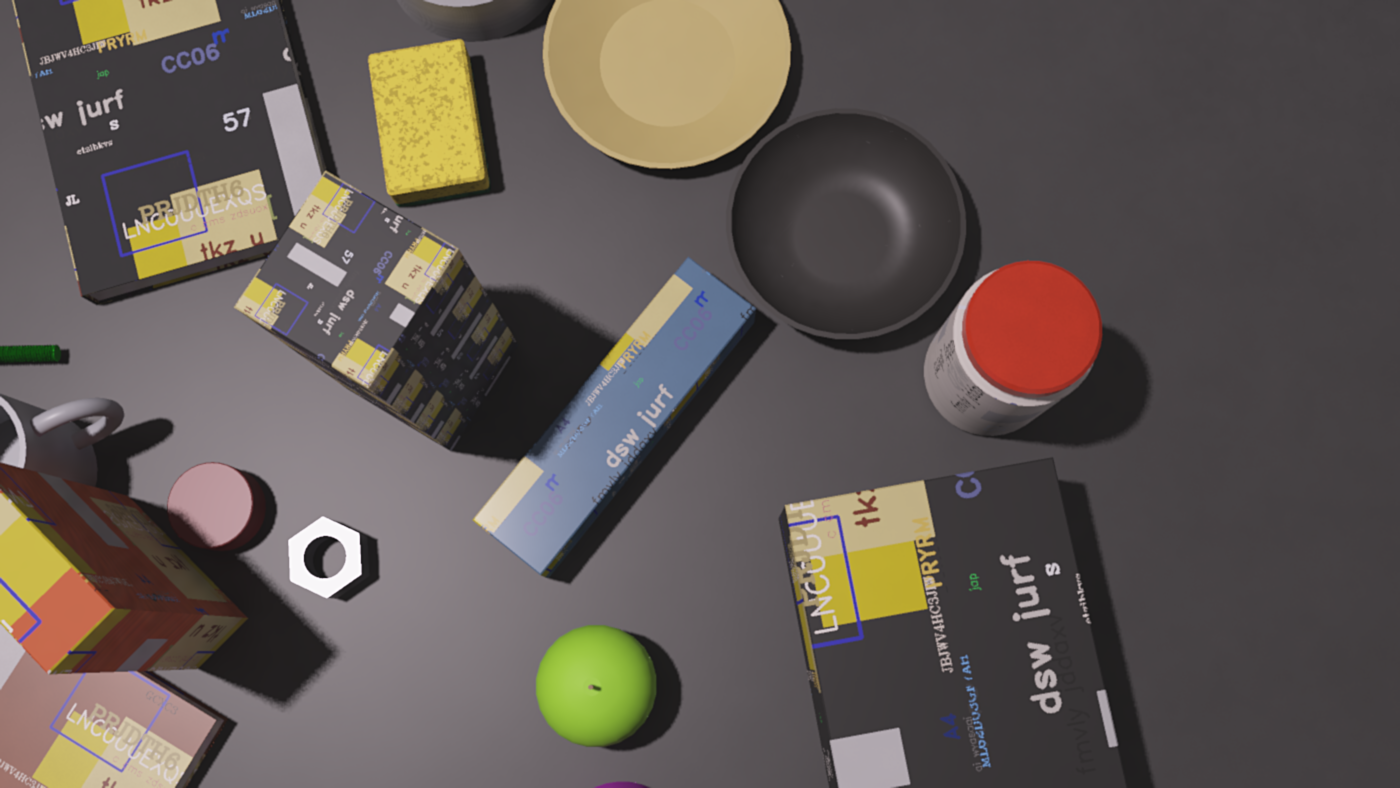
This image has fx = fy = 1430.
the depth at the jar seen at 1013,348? 69.5 cm.
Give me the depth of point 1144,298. 82.8 cm.
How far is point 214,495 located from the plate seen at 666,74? 35.5 cm.
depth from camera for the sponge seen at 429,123 82.2 cm.
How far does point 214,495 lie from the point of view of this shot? 78.7 cm.
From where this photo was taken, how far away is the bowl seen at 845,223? 83.3 cm.
